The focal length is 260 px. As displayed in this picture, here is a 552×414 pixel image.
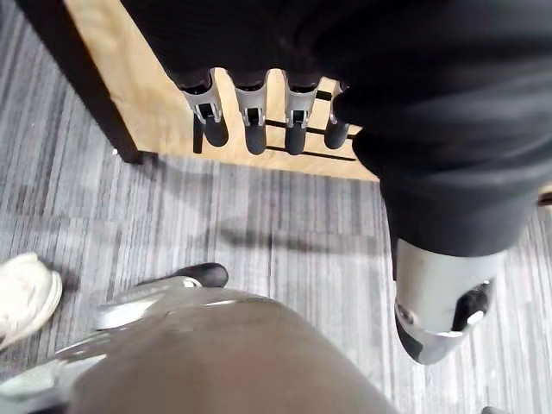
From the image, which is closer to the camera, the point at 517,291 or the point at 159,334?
the point at 159,334

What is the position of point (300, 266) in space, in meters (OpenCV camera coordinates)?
(0.044, 0.127, 0.648)

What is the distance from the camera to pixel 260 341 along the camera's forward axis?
15.3cm

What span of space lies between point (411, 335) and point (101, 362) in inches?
7.26

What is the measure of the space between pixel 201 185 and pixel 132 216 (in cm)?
15.6

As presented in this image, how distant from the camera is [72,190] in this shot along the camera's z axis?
525mm

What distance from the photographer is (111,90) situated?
1.139ft

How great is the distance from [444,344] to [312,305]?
1.848ft

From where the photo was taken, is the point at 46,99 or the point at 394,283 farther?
the point at 394,283

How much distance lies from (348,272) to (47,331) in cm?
64.1

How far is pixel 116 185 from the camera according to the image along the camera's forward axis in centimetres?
55.1

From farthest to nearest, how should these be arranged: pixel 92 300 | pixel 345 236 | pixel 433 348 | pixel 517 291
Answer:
1. pixel 517 291
2. pixel 345 236
3. pixel 92 300
4. pixel 433 348

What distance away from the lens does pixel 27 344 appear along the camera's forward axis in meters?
0.462

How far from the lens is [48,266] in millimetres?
497

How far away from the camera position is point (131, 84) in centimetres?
33.5

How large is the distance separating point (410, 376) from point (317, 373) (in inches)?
28.69

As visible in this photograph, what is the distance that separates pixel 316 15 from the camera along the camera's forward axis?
0.054m

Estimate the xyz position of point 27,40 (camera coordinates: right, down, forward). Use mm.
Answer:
(-534, -364, 531)

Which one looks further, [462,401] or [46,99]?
[462,401]

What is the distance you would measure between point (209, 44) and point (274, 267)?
0.575 meters

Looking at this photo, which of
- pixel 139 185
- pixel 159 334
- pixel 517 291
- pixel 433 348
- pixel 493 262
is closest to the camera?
pixel 493 262

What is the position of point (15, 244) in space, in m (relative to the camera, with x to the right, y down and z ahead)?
(-0.498, 0.055, 0.482)

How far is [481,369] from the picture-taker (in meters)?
0.759
